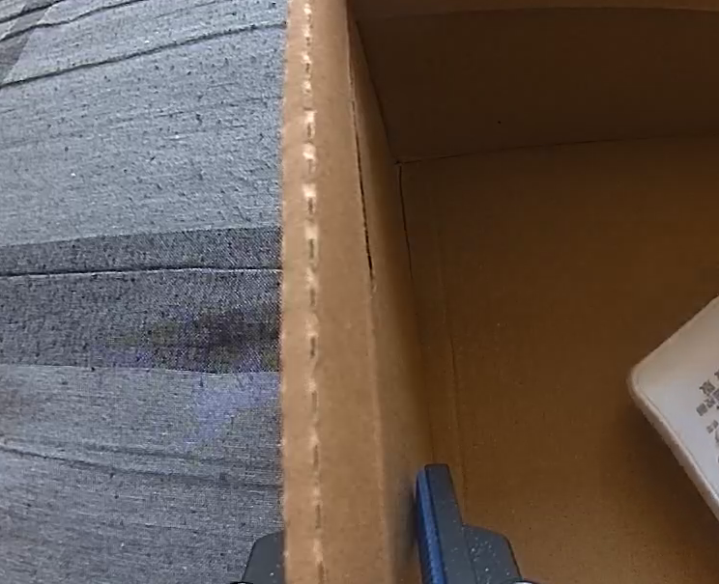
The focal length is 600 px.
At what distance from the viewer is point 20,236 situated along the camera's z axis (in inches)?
9.09

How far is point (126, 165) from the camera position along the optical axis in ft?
0.771

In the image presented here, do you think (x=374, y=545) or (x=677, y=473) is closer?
(x=374, y=545)

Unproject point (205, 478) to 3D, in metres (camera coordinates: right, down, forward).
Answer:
(-0.048, 0.057, 0.175)

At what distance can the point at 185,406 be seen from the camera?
18.6 cm

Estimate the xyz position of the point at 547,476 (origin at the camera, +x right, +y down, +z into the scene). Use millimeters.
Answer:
(54, 52, 158)

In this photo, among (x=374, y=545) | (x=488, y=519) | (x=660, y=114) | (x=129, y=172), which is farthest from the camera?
(x=129, y=172)

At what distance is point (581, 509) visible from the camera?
15.3cm

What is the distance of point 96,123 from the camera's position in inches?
9.88

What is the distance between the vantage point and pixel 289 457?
65mm

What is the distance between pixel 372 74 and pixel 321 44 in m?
0.077

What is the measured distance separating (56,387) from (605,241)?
0.198 metres

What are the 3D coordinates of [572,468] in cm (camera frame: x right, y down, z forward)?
(6.1, 5.0, 15.8)

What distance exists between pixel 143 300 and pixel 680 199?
19.3cm

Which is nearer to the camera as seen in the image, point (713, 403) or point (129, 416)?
point (713, 403)

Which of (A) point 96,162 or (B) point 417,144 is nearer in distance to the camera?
(B) point 417,144

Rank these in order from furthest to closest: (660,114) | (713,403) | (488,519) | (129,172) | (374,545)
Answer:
1. (129,172)
2. (660,114)
3. (488,519)
4. (713,403)
5. (374,545)

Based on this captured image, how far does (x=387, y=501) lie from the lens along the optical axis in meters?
0.081

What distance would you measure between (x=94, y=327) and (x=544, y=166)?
0.562 ft

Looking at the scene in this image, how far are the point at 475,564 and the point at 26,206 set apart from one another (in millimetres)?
242

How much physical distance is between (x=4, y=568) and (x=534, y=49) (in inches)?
9.63

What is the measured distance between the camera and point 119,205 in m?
0.226

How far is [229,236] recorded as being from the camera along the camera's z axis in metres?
0.210
